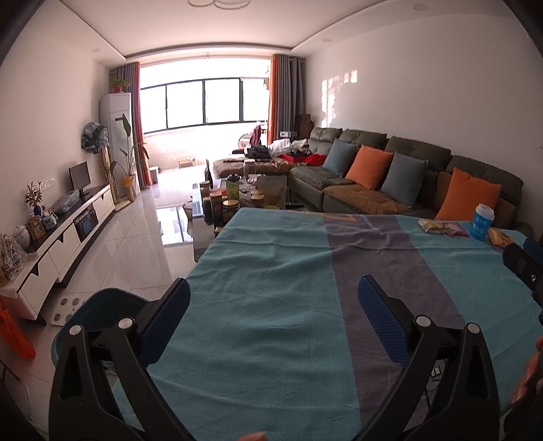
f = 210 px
Locate a cluttered coffee table and estimate the distance from the camera (millimetres).
(x=237, y=200), 1107 mm
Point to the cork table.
I can't see the cork table here.
